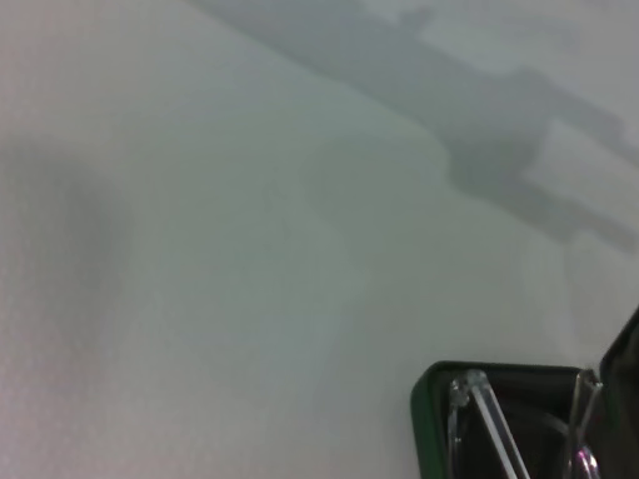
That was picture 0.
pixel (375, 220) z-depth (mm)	296
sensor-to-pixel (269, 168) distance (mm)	297
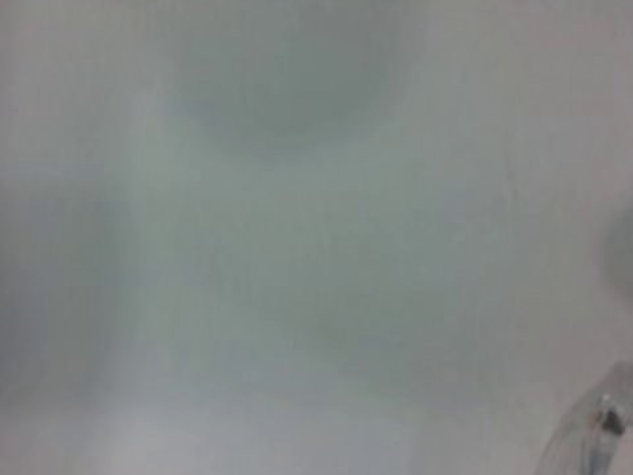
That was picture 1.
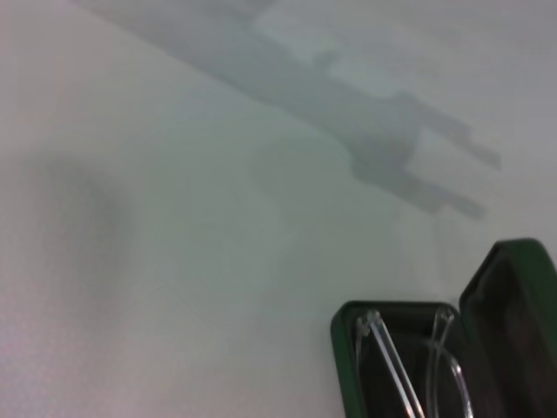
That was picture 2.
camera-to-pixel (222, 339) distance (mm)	242
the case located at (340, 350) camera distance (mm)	249
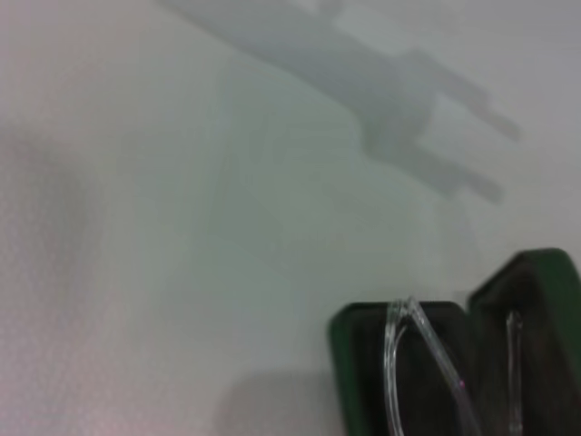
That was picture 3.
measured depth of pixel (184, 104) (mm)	271
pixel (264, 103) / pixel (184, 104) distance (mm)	43
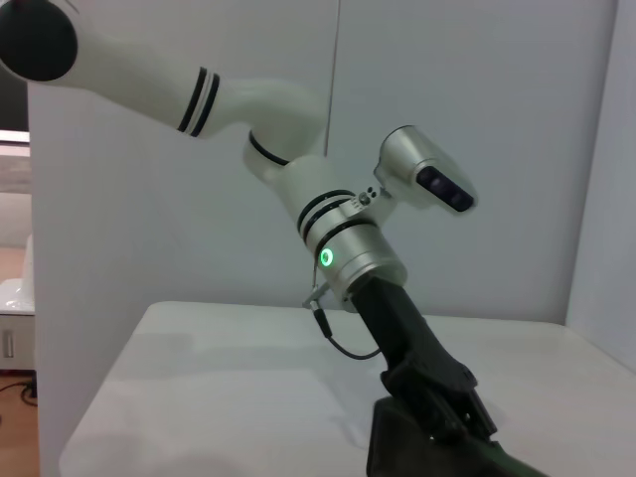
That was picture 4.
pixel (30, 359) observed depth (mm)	2063
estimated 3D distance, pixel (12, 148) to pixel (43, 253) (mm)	5338
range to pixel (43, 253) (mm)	830
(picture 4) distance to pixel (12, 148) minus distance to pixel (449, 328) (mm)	4666
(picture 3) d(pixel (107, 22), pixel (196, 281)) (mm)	143
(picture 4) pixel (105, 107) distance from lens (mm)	775
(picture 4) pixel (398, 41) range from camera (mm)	784
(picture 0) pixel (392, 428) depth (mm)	250
